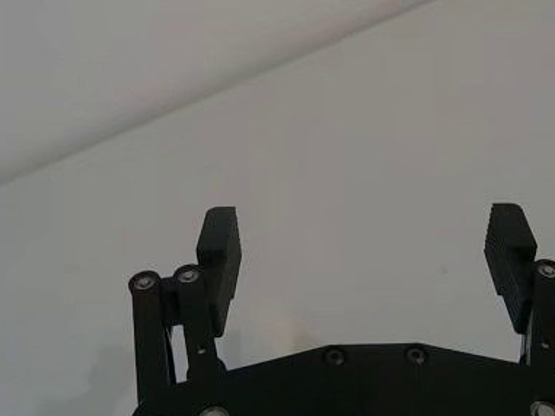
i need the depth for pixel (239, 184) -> 33.9 cm
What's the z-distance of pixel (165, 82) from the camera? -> 37.7 cm
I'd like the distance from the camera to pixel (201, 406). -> 10.6 cm
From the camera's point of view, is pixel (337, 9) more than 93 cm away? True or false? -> False
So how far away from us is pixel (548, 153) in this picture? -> 30.6 cm
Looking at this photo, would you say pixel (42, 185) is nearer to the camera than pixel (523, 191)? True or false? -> False
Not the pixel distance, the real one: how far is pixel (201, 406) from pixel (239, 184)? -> 23.8 cm
